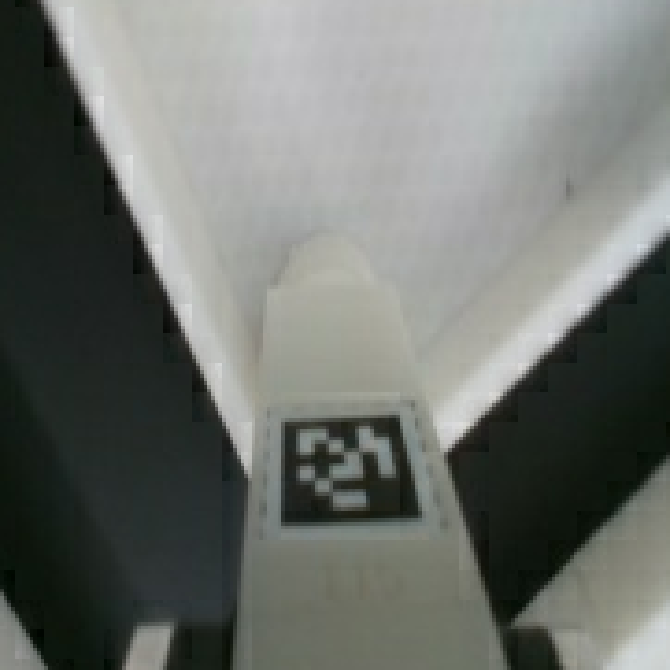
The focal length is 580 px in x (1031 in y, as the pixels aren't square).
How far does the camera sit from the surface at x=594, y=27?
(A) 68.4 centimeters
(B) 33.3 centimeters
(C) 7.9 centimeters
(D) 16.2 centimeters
D
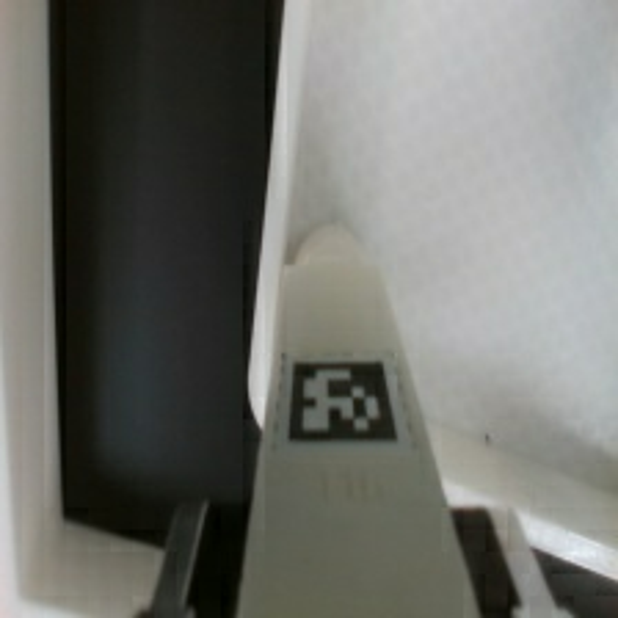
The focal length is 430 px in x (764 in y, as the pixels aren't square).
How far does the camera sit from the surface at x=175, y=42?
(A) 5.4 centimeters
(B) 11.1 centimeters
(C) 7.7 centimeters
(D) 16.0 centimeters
D
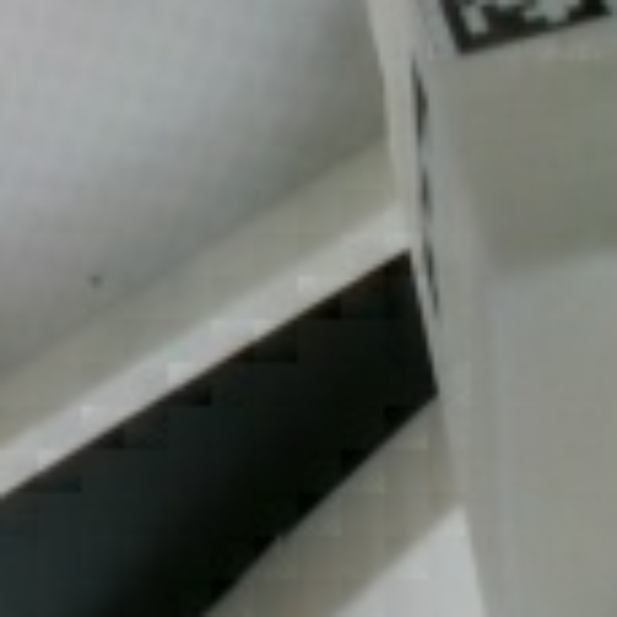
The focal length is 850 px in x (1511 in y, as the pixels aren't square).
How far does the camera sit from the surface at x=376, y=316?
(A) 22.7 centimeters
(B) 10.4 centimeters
A
